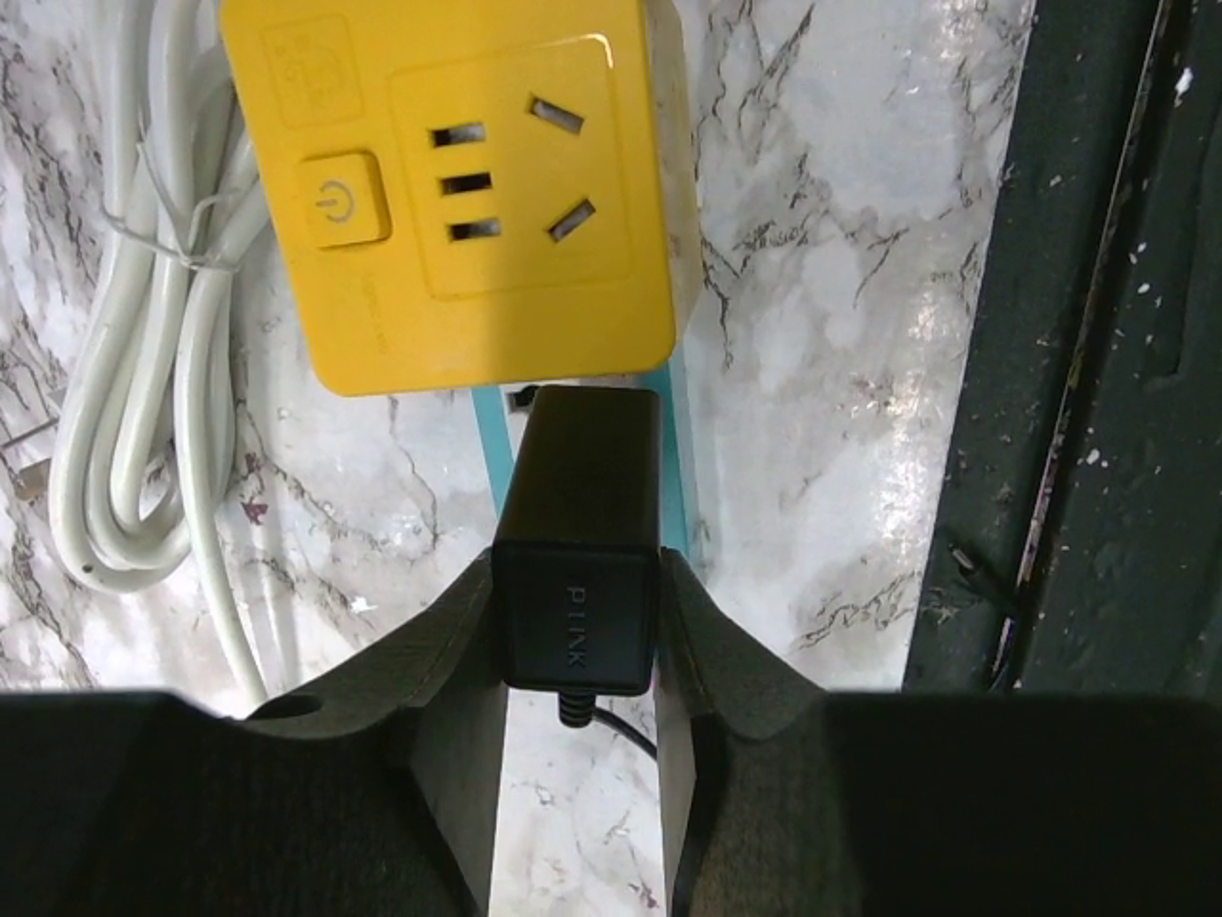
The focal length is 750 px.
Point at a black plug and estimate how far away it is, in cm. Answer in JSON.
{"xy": [579, 533], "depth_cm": 11.9}
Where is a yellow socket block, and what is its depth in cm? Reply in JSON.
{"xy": [478, 170], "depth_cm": 10.4}
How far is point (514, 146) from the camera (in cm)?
10.2
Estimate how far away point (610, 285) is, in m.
0.11
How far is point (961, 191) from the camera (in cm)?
17.6
